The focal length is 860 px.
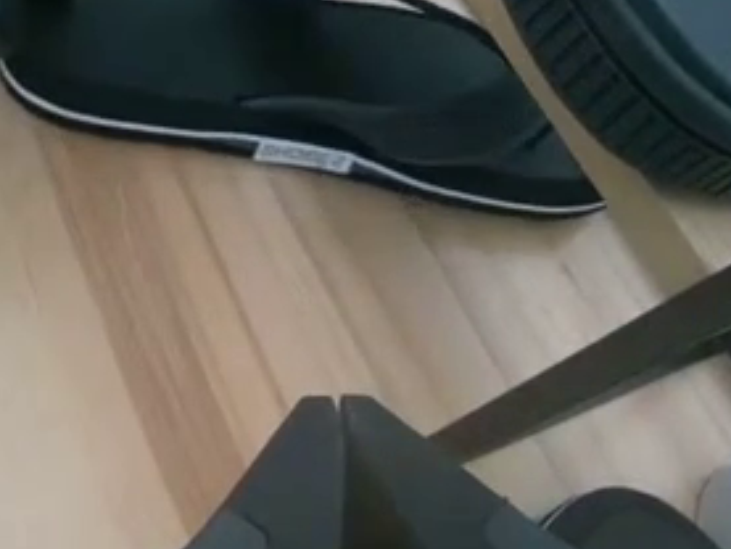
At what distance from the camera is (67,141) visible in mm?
310

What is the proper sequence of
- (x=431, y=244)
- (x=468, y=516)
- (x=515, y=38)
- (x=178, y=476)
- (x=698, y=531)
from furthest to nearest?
(x=431, y=244) → (x=698, y=531) → (x=178, y=476) → (x=515, y=38) → (x=468, y=516)

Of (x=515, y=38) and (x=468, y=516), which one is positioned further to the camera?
(x=515, y=38)

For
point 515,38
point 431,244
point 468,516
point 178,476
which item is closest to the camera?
point 468,516

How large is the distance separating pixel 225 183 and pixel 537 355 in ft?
0.471

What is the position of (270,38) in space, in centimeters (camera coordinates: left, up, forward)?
(4.1, 10.0, 36.0)

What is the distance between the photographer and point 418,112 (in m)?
0.370

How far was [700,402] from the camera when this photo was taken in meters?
0.387

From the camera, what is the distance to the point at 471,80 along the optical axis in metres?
0.401

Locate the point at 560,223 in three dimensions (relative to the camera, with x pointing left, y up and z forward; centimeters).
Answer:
(-8.9, 2.4, 41.1)

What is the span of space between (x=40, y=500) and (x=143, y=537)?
3.2 cm

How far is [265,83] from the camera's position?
345mm

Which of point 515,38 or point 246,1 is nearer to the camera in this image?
point 515,38

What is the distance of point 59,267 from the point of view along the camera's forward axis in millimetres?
281

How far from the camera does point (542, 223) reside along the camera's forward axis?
405 mm

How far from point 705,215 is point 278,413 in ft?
0.504

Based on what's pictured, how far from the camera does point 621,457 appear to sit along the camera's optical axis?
349 mm

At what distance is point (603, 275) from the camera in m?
0.404

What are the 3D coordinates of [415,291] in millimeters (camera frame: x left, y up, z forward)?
(-19, -7, 347)

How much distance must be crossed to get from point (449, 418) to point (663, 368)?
11.5 cm

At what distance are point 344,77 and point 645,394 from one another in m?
0.184

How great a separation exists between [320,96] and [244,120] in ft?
0.126

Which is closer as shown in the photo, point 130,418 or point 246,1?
point 130,418
